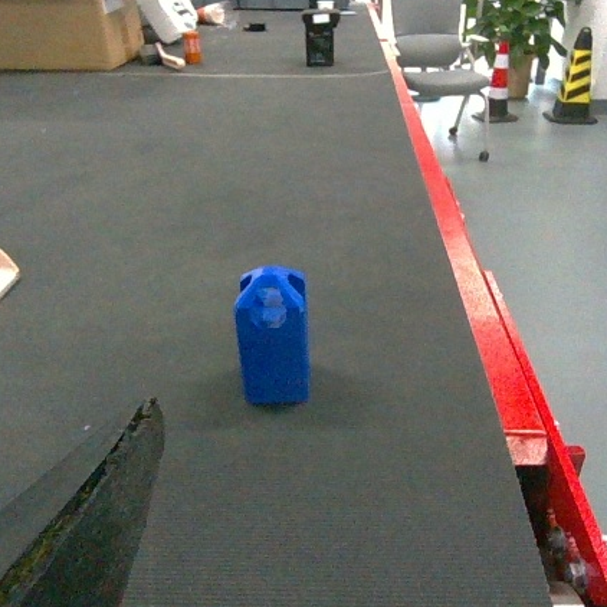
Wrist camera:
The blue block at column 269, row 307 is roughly 5 centimetres across.
